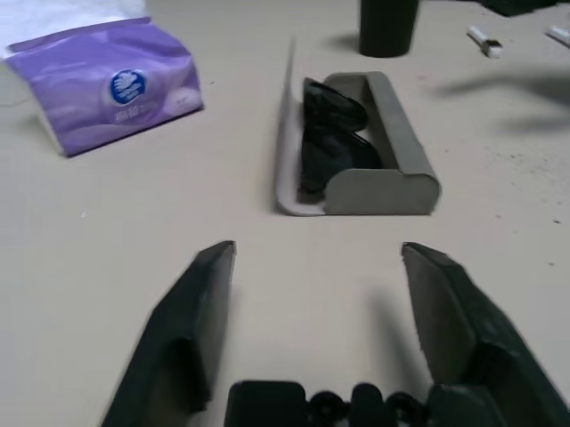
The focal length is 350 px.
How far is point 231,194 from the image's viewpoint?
203 millimetres

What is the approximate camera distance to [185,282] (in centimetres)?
9.7

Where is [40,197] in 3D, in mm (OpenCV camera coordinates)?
(-151, -12, 212)

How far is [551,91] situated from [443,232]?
0.731ft

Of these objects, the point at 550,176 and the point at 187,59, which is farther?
the point at 187,59

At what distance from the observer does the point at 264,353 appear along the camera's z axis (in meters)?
0.125

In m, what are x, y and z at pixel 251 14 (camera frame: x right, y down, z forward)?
(-0.062, -0.377, 0.640)

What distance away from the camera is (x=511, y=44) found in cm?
39.6

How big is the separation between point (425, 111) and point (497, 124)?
5.2cm

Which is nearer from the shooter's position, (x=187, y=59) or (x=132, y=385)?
(x=132, y=385)

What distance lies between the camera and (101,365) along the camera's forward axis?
12.5 centimetres

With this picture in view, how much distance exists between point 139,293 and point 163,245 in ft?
0.096

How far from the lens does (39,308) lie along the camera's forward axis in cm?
14.7

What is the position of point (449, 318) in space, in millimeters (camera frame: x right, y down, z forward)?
(42, 26, 88)

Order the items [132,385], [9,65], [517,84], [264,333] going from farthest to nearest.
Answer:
[517,84]
[9,65]
[264,333]
[132,385]

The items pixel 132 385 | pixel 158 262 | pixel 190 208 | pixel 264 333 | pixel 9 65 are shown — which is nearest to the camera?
pixel 132 385

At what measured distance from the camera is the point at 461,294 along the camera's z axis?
0.088m

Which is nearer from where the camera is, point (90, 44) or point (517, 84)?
point (90, 44)

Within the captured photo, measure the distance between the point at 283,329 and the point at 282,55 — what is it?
0.372 m

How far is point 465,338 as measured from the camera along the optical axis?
3.13 inches

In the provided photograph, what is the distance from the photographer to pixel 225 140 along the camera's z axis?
256mm

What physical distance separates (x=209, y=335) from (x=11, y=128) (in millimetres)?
319

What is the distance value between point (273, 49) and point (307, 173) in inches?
12.36
